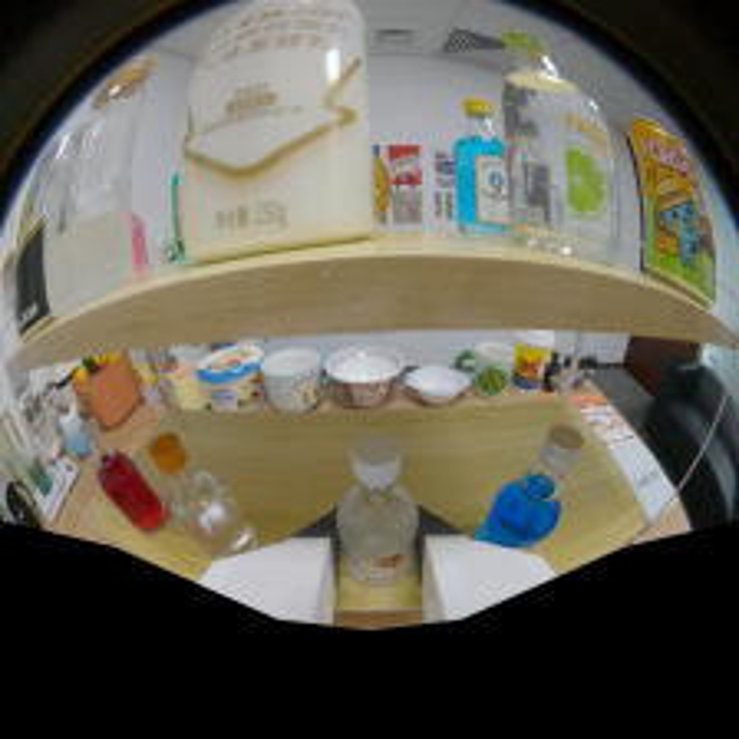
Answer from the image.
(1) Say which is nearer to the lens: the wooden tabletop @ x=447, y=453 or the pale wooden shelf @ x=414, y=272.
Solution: For the wooden tabletop @ x=447, y=453 versus the pale wooden shelf @ x=414, y=272, closer to the camera is the pale wooden shelf.
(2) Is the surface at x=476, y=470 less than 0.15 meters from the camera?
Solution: No
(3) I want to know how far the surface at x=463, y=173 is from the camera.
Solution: The surface at x=463, y=173 lies at roughly 12.8 centimeters from the camera.
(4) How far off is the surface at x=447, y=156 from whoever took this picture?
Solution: The surface at x=447, y=156 lies at roughly 139.5 centimeters from the camera.
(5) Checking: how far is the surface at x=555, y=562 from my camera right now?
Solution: The depth of the surface at x=555, y=562 is 12.3 centimeters.
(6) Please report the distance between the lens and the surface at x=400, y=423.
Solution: From the viewpoint of this photo, the surface at x=400, y=423 is 26.7 centimeters away.
